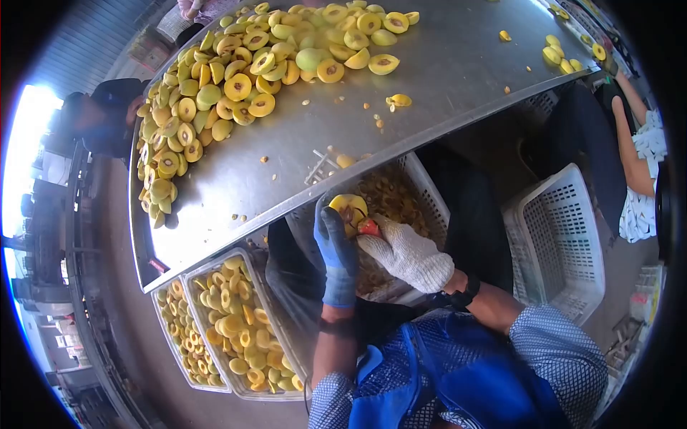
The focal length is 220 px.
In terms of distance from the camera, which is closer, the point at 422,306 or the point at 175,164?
the point at 422,306

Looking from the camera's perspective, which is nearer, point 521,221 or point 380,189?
point 521,221

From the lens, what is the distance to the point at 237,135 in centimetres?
49.2

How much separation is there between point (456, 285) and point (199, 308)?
81.6 cm

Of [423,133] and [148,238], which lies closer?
[423,133]

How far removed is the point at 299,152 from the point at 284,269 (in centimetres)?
24.2

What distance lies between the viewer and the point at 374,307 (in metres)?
0.439

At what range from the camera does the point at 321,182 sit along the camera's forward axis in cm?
36.1

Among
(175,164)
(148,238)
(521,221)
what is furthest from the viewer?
(148,238)

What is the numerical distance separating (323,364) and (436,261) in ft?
0.793

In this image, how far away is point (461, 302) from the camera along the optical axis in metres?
0.285

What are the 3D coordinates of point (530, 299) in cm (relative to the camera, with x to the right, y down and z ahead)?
(61.7, 27.7, 45.5)

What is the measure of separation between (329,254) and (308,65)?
0.413m

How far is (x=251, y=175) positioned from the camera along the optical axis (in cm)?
45.8

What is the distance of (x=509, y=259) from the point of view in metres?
0.346

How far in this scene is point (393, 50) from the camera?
44.0cm

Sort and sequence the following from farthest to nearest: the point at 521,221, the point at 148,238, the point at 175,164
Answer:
1. the point at 148,238
2. the point at 175,164
3. the point at 521,221

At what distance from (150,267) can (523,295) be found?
1.308 metres

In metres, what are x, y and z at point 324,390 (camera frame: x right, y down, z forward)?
(-0.022, 0.281, 0.261)

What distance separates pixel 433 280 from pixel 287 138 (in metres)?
0.391

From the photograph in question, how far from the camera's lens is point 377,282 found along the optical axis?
73.5cm

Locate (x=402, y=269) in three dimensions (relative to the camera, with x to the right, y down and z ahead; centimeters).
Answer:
(8.9, 7.8, 28.5)

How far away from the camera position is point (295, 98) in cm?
46.6
